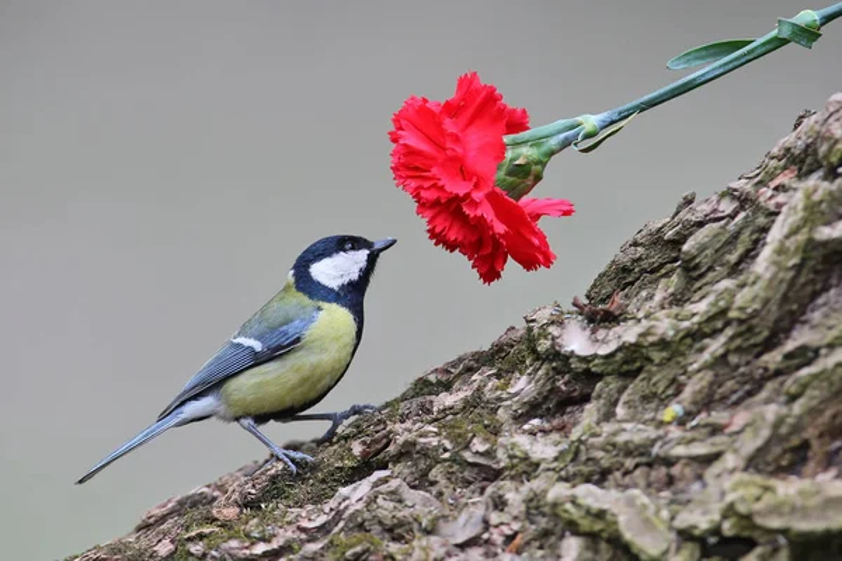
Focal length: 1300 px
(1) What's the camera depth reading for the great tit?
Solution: 49.3 centimetres
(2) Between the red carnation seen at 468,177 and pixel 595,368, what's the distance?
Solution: 6.3 centimetres
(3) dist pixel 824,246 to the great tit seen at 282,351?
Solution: 24.0 centimetres
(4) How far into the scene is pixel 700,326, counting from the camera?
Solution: 32.2 centimetres
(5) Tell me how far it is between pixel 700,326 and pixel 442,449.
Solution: 7.7 centimetres
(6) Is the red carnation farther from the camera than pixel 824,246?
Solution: Yes
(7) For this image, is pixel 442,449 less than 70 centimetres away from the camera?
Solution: Yes
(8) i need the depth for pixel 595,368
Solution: 33.5 centimetres
